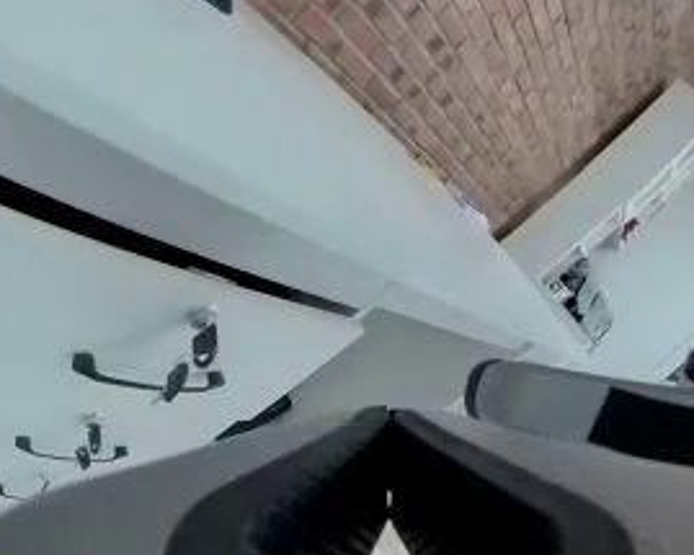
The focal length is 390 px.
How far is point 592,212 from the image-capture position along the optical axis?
153.5 centimetres

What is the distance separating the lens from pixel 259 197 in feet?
0.496

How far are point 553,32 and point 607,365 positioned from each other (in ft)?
7.844

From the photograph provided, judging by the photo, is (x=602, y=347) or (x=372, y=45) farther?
(x=602, y=347)

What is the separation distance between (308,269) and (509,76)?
1.053 meters

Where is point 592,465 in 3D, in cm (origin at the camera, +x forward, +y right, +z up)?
(6.4, 4.5, -3.8)

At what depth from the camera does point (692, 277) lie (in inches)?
84.14

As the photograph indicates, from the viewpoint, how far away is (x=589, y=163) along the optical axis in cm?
154.7

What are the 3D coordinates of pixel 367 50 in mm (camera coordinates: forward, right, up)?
(764, 39, 499)

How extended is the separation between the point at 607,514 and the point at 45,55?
0.586ft

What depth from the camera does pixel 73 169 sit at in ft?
0.539

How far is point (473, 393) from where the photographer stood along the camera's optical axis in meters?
0.133

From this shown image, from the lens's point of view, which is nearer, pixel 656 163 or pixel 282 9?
pixel 282 9

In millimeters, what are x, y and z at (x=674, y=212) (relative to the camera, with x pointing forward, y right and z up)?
(2212, 2341, 385)

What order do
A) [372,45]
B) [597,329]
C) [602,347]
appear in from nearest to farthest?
[372,45] < [597,329] < [602,347]

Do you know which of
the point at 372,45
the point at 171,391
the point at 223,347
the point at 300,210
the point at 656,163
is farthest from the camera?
the point at 656,163

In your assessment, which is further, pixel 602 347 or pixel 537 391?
pixel 602 347

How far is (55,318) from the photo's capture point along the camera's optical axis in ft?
0.670

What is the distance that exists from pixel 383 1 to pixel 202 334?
0.765 metres

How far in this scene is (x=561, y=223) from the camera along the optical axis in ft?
5.289

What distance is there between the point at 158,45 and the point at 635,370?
10.212 feet

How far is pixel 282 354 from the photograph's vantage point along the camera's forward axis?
0.332 meters

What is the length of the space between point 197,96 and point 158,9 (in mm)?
107
